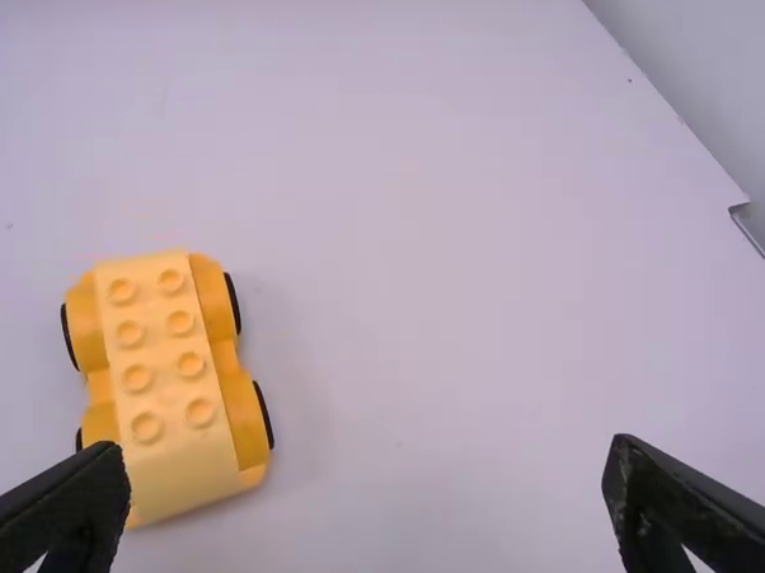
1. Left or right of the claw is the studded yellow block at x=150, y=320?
It's left for the studded yellow block at x=150, y=320.
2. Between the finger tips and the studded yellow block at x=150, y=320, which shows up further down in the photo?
The finger tips are further down in the photo.
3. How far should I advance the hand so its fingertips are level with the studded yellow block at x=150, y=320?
About 0.073 meters along the axis.
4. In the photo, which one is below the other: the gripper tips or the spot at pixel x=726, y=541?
In the photo, the spot at pixel x=726, y=541 is below the gripper tips.
